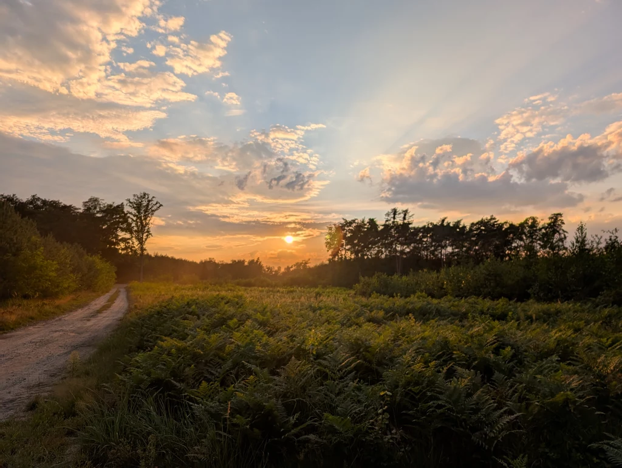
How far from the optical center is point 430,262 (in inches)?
2496

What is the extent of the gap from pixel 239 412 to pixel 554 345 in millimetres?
5921

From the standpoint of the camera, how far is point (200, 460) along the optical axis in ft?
12.7

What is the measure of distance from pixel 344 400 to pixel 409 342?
265 cm

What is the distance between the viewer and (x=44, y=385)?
25.6ft

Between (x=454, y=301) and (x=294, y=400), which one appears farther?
(x=454, y=301)

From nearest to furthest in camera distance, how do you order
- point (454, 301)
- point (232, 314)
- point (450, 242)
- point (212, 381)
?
point (212, 381) → point (232, 314) → point (454, 301) → point (450, 242)

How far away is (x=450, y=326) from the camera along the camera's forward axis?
817 centimetres

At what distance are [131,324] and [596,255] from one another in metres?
21.0

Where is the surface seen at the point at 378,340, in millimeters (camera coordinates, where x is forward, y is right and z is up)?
(6312, 1232, -1951)

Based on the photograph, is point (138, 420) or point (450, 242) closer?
point (138, 420)

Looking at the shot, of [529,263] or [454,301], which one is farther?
[529,263]

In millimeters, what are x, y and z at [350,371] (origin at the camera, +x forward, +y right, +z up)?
(5641, 643, -2251)

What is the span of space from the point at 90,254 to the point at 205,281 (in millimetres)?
24887

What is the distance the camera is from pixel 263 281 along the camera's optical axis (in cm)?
5522

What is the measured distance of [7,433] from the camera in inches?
200

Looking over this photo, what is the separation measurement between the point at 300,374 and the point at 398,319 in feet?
21.1

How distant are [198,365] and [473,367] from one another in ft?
15.5

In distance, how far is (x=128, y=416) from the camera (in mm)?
4891

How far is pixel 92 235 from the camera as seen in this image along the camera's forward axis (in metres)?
70.6

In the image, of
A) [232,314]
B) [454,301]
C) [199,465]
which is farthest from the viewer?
[454,301]

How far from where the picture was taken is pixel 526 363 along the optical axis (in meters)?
5.63

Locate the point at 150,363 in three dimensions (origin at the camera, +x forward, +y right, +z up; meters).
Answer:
(6.14, -2.87, -2.32)
